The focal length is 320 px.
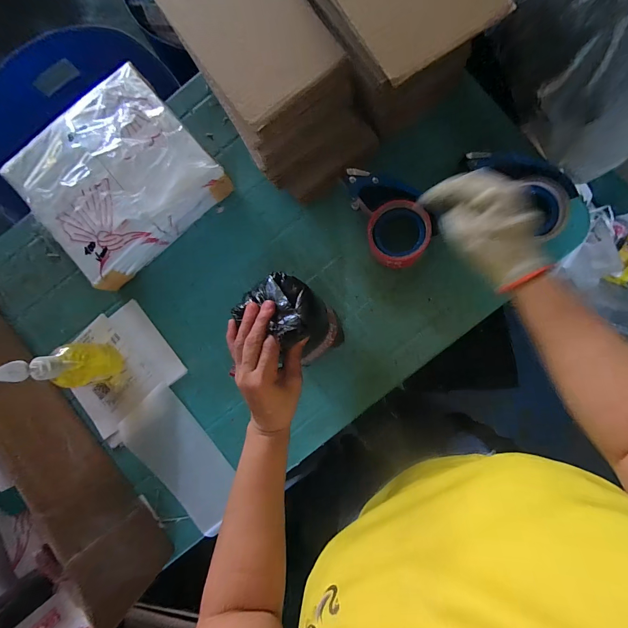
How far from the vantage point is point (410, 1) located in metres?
0.404

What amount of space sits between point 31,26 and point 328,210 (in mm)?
2098

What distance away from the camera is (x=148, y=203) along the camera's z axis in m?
0.476

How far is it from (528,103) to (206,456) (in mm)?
690

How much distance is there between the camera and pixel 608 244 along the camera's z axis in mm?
862

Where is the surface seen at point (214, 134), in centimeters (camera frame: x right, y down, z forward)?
(-16.4, -29.7, 54.8)

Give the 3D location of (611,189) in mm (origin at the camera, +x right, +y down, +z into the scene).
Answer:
(883, -369, 942)

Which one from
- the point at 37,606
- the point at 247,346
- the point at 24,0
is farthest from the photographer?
the point at 24,0

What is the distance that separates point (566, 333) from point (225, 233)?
47.7cm

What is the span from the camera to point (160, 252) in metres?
0.533

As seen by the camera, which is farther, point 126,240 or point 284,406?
point 126,240

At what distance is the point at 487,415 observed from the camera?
0.504 metres

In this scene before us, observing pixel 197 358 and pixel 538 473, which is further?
pixel 197 358

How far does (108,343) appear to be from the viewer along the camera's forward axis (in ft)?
1.730

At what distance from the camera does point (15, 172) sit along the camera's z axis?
1.631ft

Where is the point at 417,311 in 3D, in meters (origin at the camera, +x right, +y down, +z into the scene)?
(0.160, -0.003, 0.495)

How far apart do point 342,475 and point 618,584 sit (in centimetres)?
104.9

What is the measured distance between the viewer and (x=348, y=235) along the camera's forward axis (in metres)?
0.514

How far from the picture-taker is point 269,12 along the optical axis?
483mm

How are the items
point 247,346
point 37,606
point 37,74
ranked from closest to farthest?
point 247,346
point 37,606
point 37,74

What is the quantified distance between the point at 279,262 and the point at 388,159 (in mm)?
226

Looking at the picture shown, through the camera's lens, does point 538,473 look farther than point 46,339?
No

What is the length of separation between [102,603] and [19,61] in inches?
48.52
